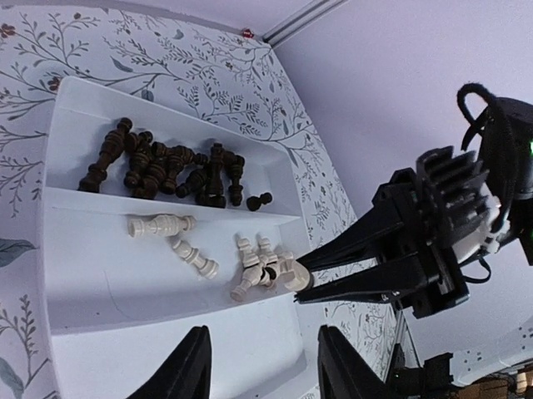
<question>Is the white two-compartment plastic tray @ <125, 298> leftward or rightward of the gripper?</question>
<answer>Left, that's it.</answer>
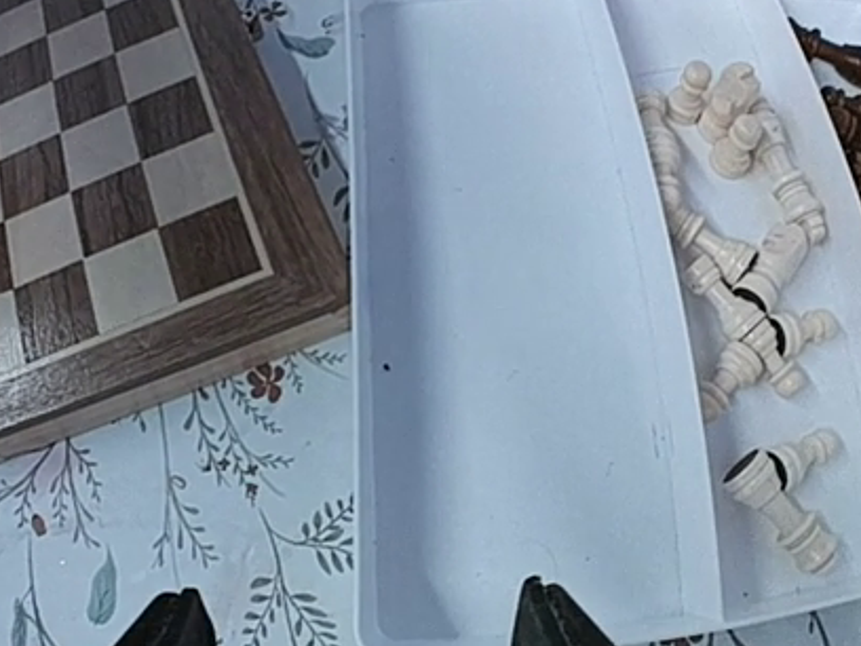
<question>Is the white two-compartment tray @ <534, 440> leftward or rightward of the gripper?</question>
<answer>Right, that's it.</answer>
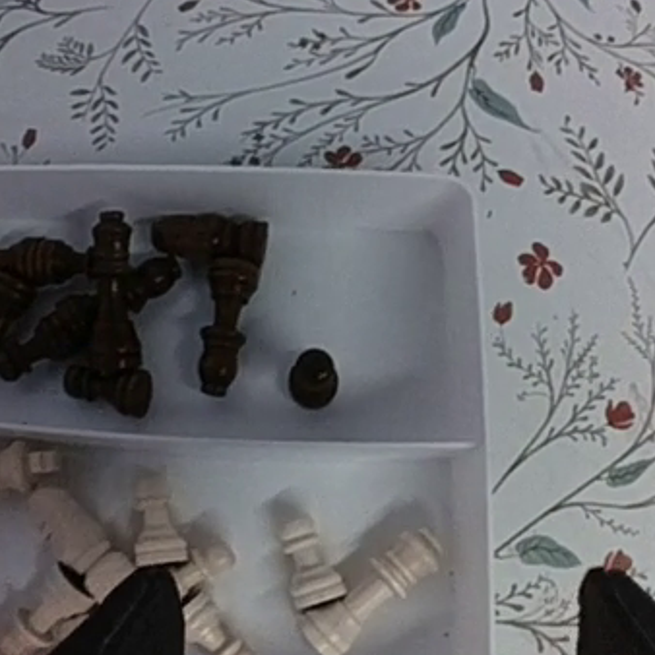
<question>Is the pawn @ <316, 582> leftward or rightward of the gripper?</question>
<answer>Left, that's it.</answer>
